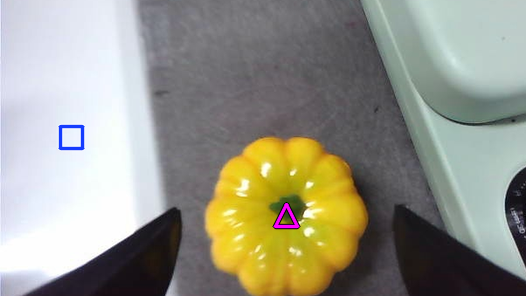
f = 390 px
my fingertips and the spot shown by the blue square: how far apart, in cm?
19.1
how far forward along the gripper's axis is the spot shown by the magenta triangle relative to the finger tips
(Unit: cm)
5.0
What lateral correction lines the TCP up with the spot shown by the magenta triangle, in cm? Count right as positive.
-0.1
